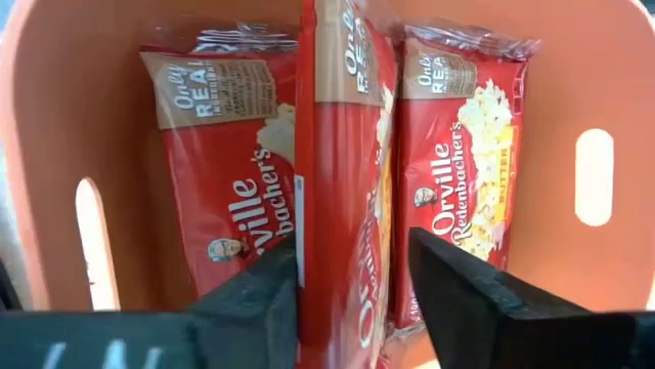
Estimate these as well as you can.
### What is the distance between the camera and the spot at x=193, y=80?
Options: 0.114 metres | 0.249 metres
0.114 metres

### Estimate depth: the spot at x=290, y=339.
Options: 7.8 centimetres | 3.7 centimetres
7.8 centimetres

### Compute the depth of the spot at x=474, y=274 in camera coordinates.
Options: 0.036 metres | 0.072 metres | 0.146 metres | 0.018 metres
0.072 metres

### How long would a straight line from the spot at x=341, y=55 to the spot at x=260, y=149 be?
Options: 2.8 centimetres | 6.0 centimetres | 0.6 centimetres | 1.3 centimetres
6.0 centimetres

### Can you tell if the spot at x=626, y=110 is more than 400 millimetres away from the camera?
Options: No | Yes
No

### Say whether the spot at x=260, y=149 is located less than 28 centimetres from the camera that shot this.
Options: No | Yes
Yes

